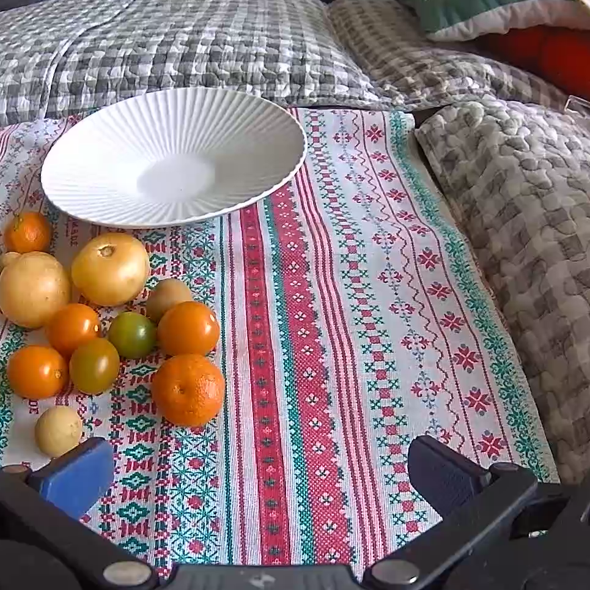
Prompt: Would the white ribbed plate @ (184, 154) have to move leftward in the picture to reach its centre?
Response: no

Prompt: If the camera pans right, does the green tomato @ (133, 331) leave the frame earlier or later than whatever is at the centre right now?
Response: earlier

